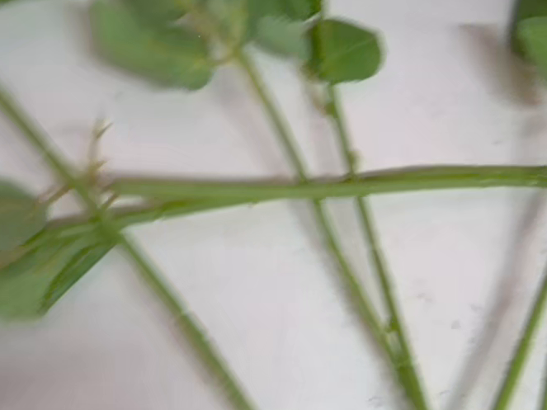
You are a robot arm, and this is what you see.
- direct distance the spot at x=289, y=360–the spot at x=213, y=320 (cm): 3
- 3D distance between the spot at x=124, y=40 and the spot at x=430, y=167 (cm): 15
- far object the spot at x=430, y=167 vs the spot at x=114, y=176: spot at x=430, y=167
